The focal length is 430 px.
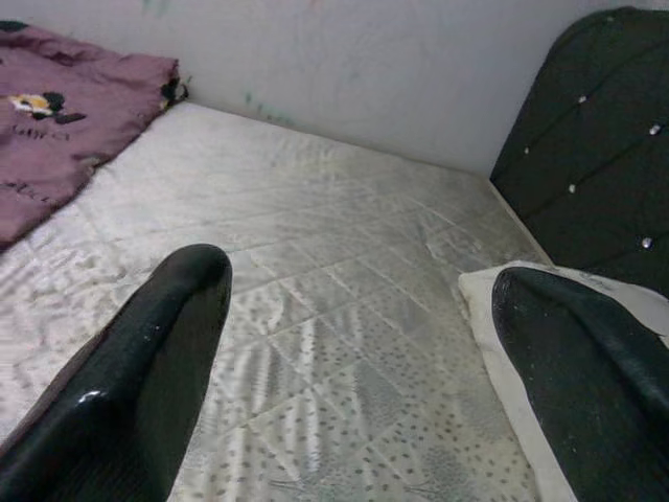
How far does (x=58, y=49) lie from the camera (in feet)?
3.924

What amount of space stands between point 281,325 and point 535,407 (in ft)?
1.796

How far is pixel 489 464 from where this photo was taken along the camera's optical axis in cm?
51.8

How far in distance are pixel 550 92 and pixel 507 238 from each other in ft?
1.447

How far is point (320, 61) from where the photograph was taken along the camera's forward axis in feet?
4.161

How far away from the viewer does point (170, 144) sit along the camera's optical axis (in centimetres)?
102.1

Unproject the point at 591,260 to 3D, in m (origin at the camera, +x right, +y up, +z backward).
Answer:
(0.544, -0.020, -0.907)

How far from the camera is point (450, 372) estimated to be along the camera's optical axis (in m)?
0.631

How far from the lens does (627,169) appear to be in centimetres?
85.7

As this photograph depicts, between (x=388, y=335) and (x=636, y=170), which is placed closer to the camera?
(x=388, y=335)

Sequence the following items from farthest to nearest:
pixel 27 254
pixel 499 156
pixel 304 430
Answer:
pixel 499 156 → pixel 27 254 → pixel 304 430

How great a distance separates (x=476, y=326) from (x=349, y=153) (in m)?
0.756

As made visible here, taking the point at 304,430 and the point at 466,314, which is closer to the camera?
the point at 304,430

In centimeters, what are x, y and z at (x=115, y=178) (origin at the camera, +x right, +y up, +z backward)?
(-43.3, 14.3, -83.5)

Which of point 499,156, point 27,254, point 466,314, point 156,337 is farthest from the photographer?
point 499,156

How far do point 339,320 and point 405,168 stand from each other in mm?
764

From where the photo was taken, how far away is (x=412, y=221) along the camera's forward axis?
40.25 inches

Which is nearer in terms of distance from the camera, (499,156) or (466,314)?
(466,314)

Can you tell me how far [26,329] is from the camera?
1.653ft

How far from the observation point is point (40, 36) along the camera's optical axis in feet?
3.926

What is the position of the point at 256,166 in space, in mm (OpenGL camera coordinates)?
(-196, 207, -1047)

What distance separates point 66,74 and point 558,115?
1.316 m

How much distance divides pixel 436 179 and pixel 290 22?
62.3 centimetres
